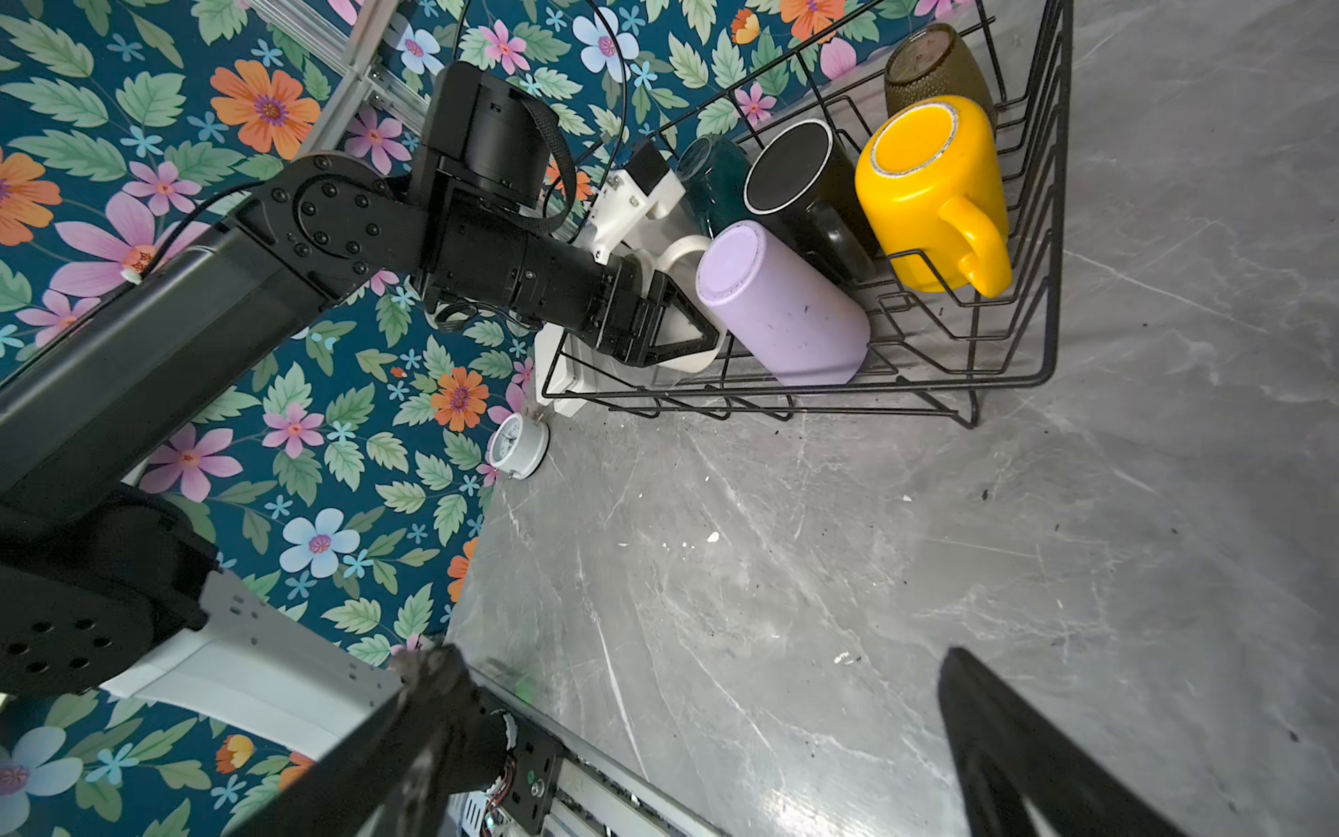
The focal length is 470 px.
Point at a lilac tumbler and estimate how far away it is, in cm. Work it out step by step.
Location: (792, 318)
Edges: (707, 249), (855, 373)
Span in the image = sqrt((855 - 707)^2 + (373 - 249)^2) = 193 px
Actual span ≈ 14.4 cm
Distance = focal length * actual span / span in the image = 470 * 14.4 / 193 = 35.1 cm
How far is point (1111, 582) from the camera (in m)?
0.253
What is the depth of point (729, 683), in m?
0.375
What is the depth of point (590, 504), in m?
0.577
